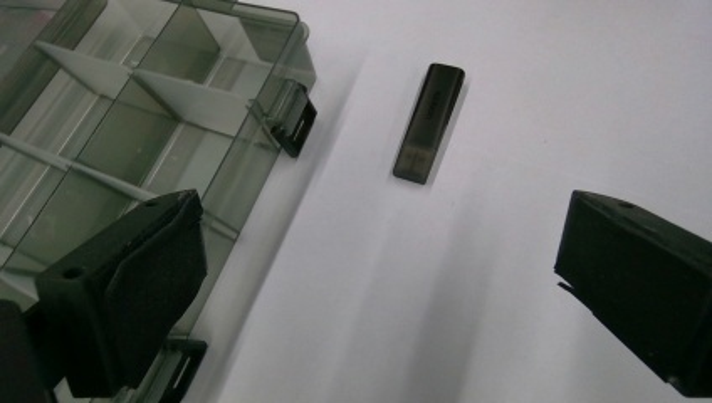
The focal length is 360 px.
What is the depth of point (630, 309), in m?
0.069
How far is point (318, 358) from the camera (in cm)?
14.5
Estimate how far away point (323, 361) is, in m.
0.145
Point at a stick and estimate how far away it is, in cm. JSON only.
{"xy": [430, 121], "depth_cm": 17.0}
